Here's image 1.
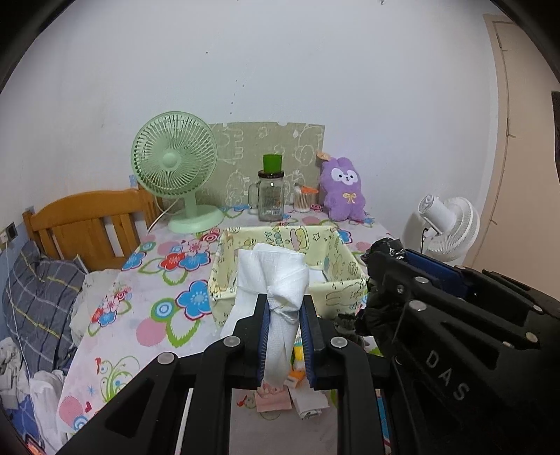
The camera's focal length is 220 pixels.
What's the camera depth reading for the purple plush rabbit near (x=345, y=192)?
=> Roughly 61.6 cm.
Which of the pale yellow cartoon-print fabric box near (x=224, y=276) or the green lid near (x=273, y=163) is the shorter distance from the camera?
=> Looks like the pale yellow cartoon-print fabric box.
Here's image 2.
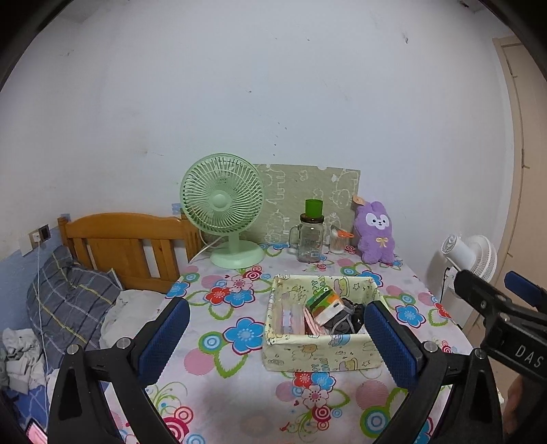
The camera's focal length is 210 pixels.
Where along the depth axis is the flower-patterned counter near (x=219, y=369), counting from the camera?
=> Maybe 29.3 cm.
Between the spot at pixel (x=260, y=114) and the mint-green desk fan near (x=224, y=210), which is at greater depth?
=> I think the spot at pixel (x=260, y=114).
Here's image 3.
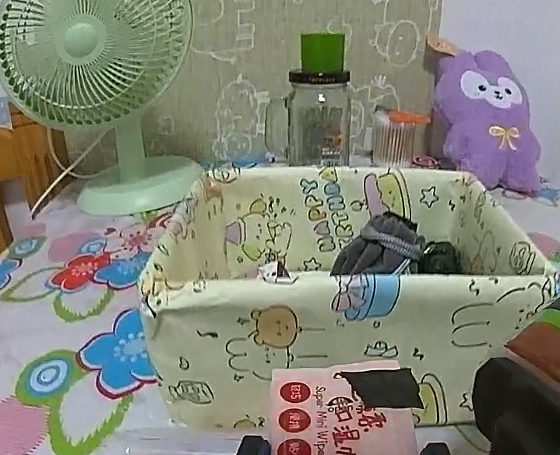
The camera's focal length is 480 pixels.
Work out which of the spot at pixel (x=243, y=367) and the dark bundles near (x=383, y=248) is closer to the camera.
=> the spot at pixel (x=243, y=367)
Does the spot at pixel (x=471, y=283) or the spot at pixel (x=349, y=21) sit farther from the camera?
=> It's the spot at pixel (x=349, y=21).
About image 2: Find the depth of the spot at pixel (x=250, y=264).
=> It's 62.1 cm away.
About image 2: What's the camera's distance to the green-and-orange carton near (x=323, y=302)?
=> About 33.6 cm from the camera.
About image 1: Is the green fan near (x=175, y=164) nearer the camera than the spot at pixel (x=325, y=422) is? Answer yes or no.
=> No.
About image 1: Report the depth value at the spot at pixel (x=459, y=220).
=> Maybe 62.3 cm.
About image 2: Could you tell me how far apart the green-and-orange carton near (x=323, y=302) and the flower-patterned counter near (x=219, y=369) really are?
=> Just about 21.0 cm.
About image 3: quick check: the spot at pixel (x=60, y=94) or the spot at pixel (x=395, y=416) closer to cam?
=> Looks like the spot at pixel (x=395, y=416).
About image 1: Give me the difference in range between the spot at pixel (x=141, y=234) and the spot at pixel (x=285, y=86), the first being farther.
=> Depth difference is 16.3 cm.
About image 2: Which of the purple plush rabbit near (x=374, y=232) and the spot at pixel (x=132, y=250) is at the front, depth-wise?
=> The nearer one is the purple plush rabbit near (x=374, y=232).
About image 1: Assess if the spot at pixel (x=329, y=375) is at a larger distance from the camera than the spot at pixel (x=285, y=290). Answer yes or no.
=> No.
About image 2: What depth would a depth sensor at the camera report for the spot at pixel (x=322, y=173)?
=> I'd estimate 67.9 cm.
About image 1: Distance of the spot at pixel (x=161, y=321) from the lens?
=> Depth: 29.5 cm.
